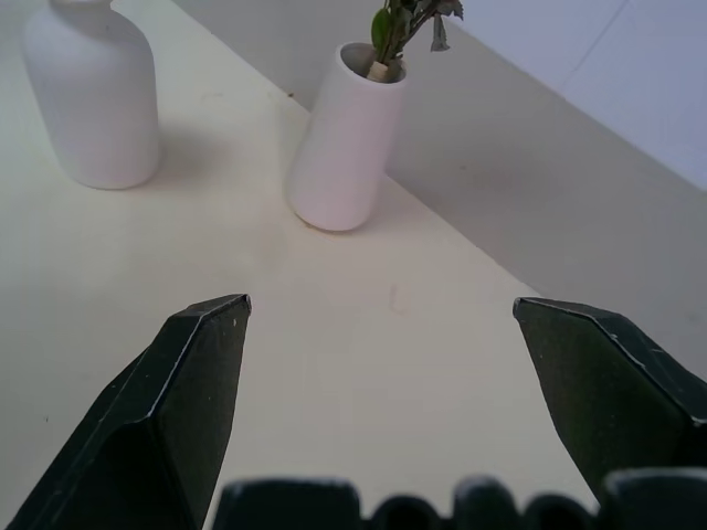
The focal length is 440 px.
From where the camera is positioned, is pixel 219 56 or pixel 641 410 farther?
pixel 219 56

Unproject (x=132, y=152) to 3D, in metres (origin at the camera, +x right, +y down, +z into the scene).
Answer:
(-0.164, -0.085, 0.329)

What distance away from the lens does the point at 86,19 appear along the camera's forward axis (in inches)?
10.18

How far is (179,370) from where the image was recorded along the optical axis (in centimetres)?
6.5

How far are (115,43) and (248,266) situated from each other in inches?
6.94

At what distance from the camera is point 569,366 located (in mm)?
81

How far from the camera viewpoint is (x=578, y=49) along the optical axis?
612 millimetres

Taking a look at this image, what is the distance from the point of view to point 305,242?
1.272 ft

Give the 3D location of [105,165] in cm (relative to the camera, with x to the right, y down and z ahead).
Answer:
(-18.3, -7.5, 32.5)

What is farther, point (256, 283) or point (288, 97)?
point (288, 97)

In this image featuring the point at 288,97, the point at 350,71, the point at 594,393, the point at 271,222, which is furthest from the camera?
the point at 288,97

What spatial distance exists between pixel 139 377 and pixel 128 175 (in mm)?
326

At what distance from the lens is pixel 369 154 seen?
32.9 centimetres

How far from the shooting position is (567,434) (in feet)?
0.267

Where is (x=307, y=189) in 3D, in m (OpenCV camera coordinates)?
(-0.034, -0.063, 0.367)

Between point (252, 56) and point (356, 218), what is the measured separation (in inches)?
10.88

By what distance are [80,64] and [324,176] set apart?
0.579ft

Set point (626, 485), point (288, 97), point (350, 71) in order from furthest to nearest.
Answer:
1. point (288, 97)
2. point (350, 71)
3. point (626, 485)

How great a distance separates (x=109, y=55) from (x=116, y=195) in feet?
0.388

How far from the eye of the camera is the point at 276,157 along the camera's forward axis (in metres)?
0.435

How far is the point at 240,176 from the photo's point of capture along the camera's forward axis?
1.335 feet

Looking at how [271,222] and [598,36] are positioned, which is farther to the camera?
[598,36]

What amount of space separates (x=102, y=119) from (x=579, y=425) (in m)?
0.327
